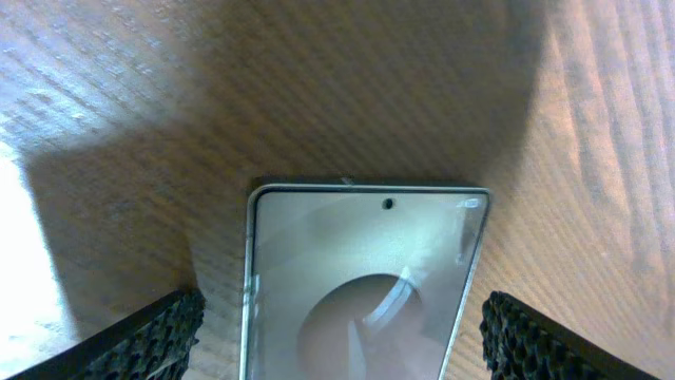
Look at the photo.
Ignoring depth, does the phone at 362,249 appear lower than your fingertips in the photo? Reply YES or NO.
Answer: NO
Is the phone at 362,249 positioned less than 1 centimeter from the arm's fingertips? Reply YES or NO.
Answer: NO
